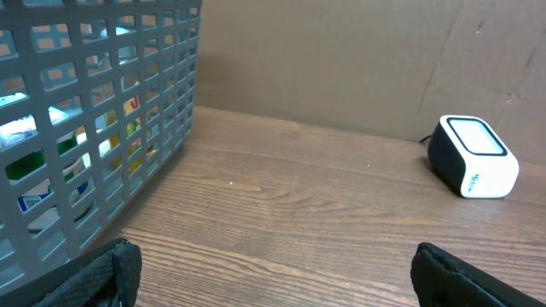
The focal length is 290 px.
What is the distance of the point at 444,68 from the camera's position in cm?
53.1

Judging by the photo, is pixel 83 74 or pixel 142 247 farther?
pixel 142 247

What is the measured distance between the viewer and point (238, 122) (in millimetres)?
600

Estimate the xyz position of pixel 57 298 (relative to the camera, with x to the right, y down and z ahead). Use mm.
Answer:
(-48, 32, 63)

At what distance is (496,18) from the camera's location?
478 mm

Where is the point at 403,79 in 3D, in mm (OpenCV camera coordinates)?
(252, -143, 556)

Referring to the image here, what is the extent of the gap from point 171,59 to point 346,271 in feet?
0.97

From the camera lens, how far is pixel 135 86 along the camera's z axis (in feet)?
0.85

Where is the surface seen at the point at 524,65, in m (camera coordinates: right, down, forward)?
(0.441, -0.155, 0.501)

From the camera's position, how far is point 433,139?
0.49 m

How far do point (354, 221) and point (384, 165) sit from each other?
0.18 m

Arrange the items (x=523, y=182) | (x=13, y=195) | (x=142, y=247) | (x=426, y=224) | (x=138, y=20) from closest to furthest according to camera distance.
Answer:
(x=13, y=195)
(x=138, y=20)
(x=142, y=247)
(x=426, y=224)
(x=523, y=182)

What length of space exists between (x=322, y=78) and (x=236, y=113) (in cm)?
20.0

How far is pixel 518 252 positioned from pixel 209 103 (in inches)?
23.89

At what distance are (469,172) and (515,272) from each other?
0.14 metres

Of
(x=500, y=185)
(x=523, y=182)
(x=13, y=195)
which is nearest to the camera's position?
(x=13, y=195)

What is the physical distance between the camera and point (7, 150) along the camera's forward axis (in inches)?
6.06

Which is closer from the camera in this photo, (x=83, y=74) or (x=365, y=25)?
(x=83, y=74)

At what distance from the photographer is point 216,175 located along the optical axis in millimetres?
429

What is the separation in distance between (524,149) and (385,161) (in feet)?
1.00

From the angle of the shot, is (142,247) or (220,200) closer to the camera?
(142,247)

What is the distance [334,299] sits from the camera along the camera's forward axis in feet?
0.89

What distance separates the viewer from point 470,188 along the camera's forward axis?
429mm
